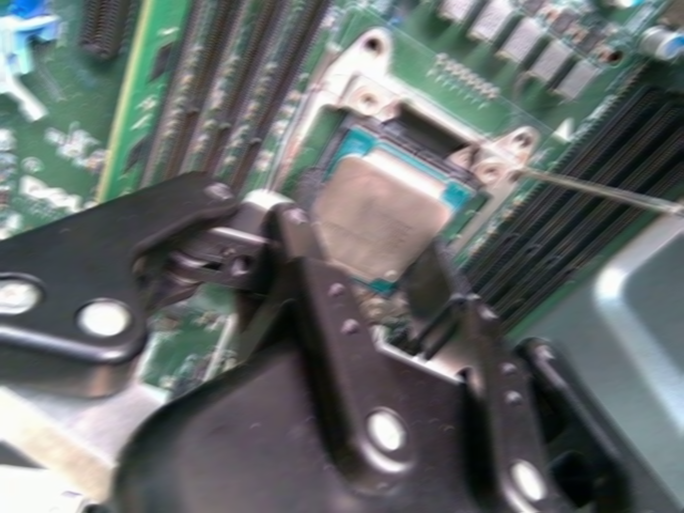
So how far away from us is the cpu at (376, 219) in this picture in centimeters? 14.3 centimetres
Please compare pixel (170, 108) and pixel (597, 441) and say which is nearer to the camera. Pixel (597, 441)
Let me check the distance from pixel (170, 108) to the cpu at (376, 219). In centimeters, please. 7.3 centimetres
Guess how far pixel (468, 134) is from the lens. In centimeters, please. 13.0 centimetres
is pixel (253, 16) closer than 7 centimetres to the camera No
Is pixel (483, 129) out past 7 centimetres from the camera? Yes
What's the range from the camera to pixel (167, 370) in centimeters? 20.7 centimetres
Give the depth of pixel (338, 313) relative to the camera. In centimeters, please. 7.8 centimetres
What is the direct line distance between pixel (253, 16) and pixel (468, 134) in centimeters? 7.1 centimetres
